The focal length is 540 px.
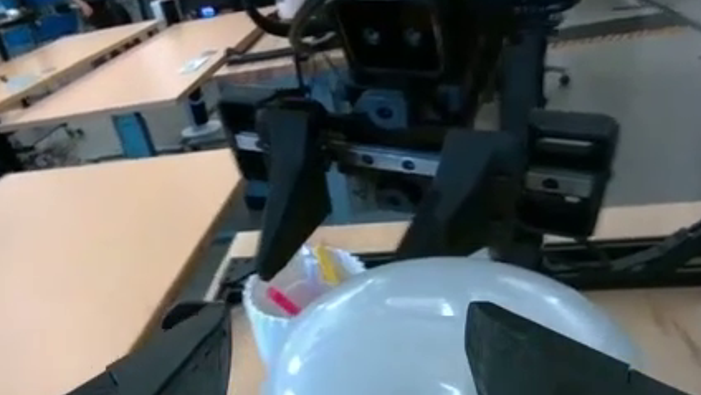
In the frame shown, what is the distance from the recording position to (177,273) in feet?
2.627

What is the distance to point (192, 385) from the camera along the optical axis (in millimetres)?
75

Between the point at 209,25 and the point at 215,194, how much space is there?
2.235 metres

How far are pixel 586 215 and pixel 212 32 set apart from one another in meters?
2.824

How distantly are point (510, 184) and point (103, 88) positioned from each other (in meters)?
2.198

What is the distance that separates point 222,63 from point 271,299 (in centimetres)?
183.1

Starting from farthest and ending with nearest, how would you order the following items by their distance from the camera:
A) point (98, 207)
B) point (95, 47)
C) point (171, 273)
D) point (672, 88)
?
point (672, 88)
point (95, 47)
point (98, 207)
point (171, 273)

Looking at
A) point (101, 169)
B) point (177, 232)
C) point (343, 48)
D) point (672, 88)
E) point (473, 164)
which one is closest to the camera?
point (473, 164)

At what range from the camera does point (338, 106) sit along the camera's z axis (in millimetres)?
256

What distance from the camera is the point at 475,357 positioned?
10.2 centimetres

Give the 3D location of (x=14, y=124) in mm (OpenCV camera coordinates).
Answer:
(-1246, -271, 1899)

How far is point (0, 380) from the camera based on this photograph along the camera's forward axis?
637mm

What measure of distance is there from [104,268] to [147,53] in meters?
1.998

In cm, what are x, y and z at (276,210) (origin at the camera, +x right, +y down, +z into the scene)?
(-3.1, 0.6, 22.3)

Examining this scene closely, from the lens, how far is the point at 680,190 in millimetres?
2273

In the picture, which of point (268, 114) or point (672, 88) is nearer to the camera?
point (268, 114)

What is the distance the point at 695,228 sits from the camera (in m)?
0.599

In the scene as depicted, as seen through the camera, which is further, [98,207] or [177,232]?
[98,207]

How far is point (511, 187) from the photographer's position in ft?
0.704

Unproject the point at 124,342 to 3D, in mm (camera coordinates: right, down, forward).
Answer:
(-297, 191, 671)

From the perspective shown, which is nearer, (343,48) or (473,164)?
(473,164)

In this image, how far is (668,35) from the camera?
3.869 meters

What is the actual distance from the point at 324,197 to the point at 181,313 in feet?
1.431
